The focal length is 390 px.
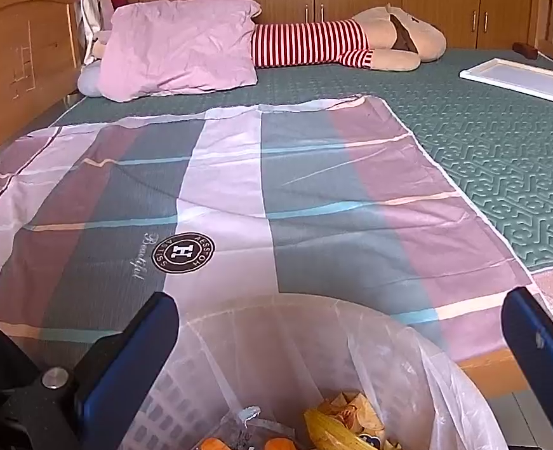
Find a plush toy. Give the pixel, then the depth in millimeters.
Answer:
[348,42], 1167 millimeters

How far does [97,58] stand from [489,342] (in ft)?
4.568

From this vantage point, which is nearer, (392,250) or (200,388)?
(200,388)

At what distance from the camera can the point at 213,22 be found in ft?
3.635

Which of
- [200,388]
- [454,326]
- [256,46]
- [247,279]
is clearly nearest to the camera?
[200,388]

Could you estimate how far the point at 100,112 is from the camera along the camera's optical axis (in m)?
0.998

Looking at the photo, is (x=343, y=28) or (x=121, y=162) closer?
(x=121, y=162)

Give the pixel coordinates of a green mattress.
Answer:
(538, 164)

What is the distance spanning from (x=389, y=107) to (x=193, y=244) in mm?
590

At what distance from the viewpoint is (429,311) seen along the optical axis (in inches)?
14.49

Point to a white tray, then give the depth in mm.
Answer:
(535, 84), 990 mm

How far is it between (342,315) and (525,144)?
615 mm

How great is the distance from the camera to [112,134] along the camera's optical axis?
0.823 metres

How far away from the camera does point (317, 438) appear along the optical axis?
0.799 feet

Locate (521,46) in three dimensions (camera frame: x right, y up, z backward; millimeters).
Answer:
(1085, 796, -1367)

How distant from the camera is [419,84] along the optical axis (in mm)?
996

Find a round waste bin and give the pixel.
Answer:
(284, 342)

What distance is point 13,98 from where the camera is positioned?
32.60 inches

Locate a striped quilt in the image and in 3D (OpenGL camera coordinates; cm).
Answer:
(196, 215), at (-11.2, 1.2, -54.1)

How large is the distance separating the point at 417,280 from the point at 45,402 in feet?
1.289

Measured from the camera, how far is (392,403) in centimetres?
27.8

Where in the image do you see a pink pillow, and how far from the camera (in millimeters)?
[176, 46], 1053 millimeters

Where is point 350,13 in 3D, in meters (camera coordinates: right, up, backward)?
(0.284, 0.869, -1.424)
